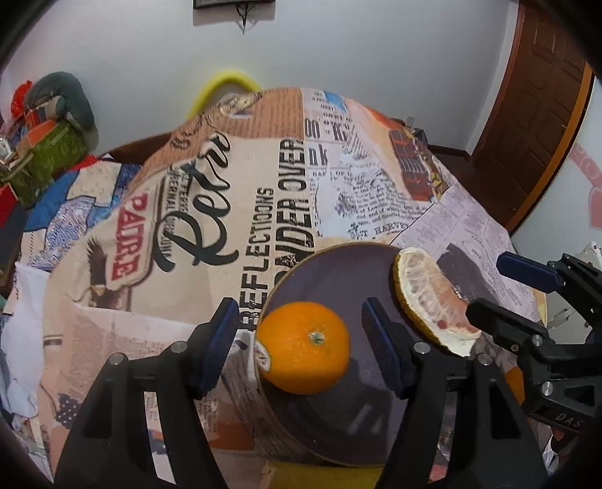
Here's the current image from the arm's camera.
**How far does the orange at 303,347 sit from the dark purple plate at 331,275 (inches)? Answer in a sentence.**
The 3D distance between the dark purple plate at 331,275 and the orange at 303,347 comes to 3.3 in.

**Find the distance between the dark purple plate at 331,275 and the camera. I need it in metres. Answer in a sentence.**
The camera sees the dark purple plate at 331,275 at a depth of 0.194 m.

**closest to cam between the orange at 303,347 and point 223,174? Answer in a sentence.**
Checking the orange at 303,347 against point 223,174, the one with less depth is the orange at 303,347.

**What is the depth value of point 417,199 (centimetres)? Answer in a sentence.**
The estimated depth of point 417,199 from the camera is 30.5 cm.

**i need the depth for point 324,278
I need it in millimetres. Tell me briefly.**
Point 324,278 is at a depth of 191 mm.

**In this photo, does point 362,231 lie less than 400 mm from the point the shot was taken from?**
yes

